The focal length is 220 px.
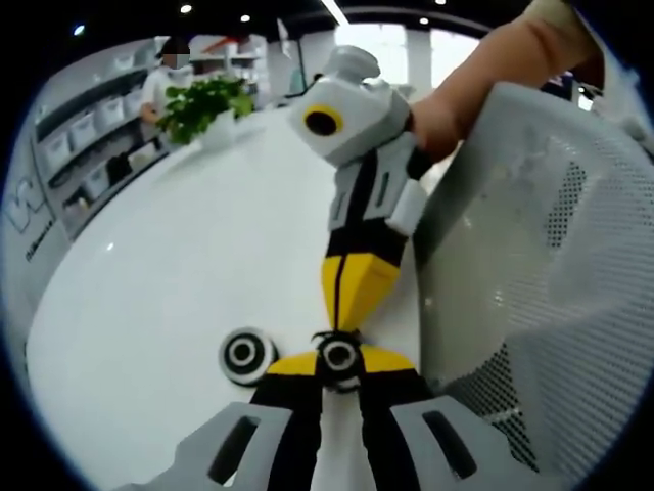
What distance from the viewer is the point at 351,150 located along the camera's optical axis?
14.9cm

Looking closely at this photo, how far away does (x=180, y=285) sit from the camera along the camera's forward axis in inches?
7.87

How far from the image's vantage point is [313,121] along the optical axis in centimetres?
13.0

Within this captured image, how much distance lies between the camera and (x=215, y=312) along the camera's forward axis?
174mm

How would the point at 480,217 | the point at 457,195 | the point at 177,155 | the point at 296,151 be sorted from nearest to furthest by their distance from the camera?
the point at 480,217
the point at 457,195
the point at 296,151
the point at 177,155

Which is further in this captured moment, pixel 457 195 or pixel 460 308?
pixel 457 195

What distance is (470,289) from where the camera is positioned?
0.553 ft

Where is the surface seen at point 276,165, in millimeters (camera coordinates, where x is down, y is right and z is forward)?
(-180, -118, 413)

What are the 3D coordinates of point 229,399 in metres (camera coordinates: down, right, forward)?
(0.107, -0.076, 0.119)

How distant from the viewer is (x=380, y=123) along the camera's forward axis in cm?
11.8

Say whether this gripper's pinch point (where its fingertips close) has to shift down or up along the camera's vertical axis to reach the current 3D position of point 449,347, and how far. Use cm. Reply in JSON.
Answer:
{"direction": "down", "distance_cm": 2.7}

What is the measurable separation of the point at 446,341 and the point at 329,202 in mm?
217

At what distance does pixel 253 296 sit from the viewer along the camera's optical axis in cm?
18.5

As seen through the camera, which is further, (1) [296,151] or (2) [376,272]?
(1) [296,151]

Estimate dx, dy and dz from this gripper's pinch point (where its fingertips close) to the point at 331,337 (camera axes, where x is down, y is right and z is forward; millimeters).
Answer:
(-5, -5, 15)

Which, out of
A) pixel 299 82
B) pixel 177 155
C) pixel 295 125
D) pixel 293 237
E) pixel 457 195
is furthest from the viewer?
pixel 299 82

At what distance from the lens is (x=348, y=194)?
160 millimetres

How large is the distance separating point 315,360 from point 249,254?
6.30 inches

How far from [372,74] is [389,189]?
0.277ft

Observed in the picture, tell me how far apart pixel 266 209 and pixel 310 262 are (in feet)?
0.414

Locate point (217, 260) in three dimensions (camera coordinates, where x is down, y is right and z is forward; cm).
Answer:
(0.9, -13.3, 22.4)

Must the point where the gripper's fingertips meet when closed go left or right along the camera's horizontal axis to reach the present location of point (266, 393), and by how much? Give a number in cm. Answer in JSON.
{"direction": "left", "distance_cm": 2.9}

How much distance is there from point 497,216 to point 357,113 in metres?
0.145

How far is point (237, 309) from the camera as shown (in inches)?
6.93

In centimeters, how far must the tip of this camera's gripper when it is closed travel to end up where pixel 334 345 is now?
1.1

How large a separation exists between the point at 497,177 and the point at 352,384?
0.204 metres

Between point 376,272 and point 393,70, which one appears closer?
point 376,272
